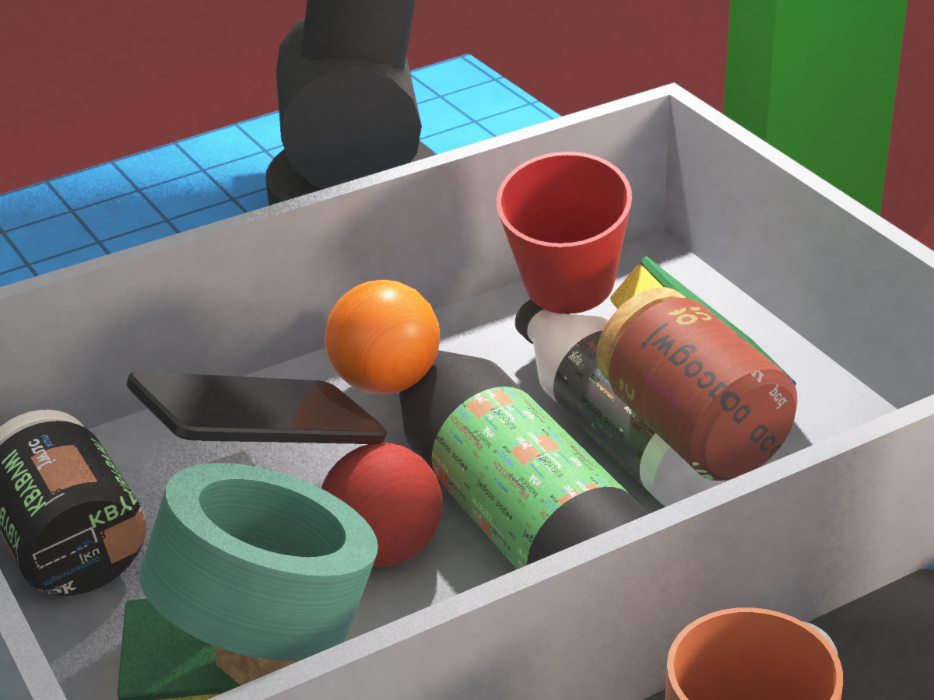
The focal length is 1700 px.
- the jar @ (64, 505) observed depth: 95.0 centimetres
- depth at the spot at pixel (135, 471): 108.6 centimetres
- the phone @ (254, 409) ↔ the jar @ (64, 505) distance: 11.9 centimetres
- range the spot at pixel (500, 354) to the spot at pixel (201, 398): 29.4 centimetres
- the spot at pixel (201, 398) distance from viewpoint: 94.0 centimetres
